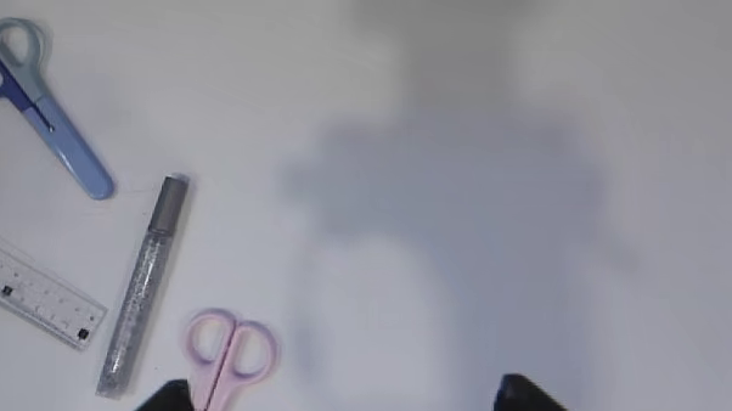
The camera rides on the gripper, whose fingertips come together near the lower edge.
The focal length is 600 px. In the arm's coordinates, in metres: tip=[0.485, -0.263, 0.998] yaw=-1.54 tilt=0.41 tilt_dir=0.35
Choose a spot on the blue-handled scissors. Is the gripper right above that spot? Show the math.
Blue-handled scissors: at (22, 85)
Spot straight below the gripper: (384, 300)
Error right in the image: about -0.209 m
Error up in the image: about 0.125 m
Image right, in the arm's axes = (cos(yaw), sin(yaw)) = (cos(-1.54), sin(-1.54)) = (0.031, -1.000)
Image up, in the arm's axes = (-sin(yaw), cos(yaw)) = (1.000, 0.031)
Move = error right * image right + error up * image up = -0.209 * (0.031, -1.000) + 0.125 * (1.000, 0.031) = (0.119, 0.213) m
Goal = tip + move = (0.485, -0.263) + (0.119, 0.213) = (0.604, -0.050) m
Length of the move = sqrt(0.119^2 + 0.213^2) = 0.244 m
Lined up (within 0.02 m)? 0.244 >= 0.02, so no
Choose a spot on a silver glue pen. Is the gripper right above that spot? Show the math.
Silver glue pen: at (155, 249)
Spot straight below the gripper: (384, 300)
Error right in the image: about -0.128 m
Error up in the image: about 0.029 m
Image right, in the arm's axes = (cos(yaw), sin(yaw)) = (cos(-1.54), sin(-1.54)) = (0.031, -1.000)
Image up, in the arm's axes = (-sin(yaw), cos(yaw)) = (1.000, 0.031)
Move = error right * image right + error up * image up = -0.128 * (0.031, -1.000) + 0.029 * (1.000, 0.031) = (0.025, 0.129) m
Goal = tip + move = (0.485, -0.263) + (0.025, 0.129) = (0.510, -0.134) m
Length of the move = sqrt(0.025^2 + 0.129^2) = 0.131 m
Lined up (within 0.02 m)? 0.131 >= 0.02, so no
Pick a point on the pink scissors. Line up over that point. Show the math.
Pink scissors: at (217, 377)
Spot straight below the gripper: (384, 300)
Error right in the image: about -0.093 m
Error up in the image: about -0.043 m
Image right, in the arm's axes = (cos(yaw), sin(yaw)) = (cos(-1.54), sin(-1.54)) = (0.031, -1.000)
Image up, in the arm's axes = (-sin(yaw), cos(yaw)) = (1.000, 0.031)
Move = error right * image right + error up * image up = -0.093 * (0.031, -1.000) + (-0.043) * (1.000, 0.031) = (-0.046, 0.092) m
Goal = tip + move = (0.485, -0.263) + (-0.046, 0.092) = (0.439, -0.171) m
Length of the move = sqrt((-0.046)^2 + 0.092^2) = 0.103 m
Already lined up (within 0.02 m)? 0.103 >= 0.02, so no
